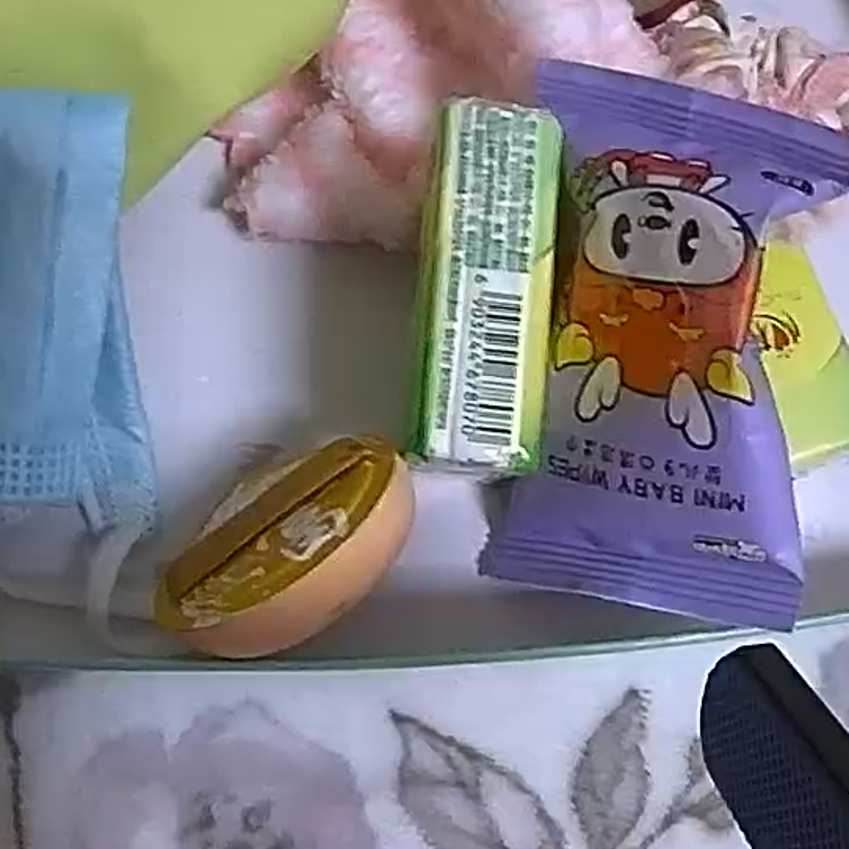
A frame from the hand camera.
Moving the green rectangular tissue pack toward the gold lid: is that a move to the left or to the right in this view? Left.
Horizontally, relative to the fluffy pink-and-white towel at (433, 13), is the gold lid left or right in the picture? Left.
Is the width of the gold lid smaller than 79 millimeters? Yes.
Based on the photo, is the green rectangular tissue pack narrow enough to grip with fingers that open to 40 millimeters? Yes.
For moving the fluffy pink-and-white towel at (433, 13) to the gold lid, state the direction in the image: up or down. Down.
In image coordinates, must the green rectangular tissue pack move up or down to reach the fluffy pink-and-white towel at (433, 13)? Up.
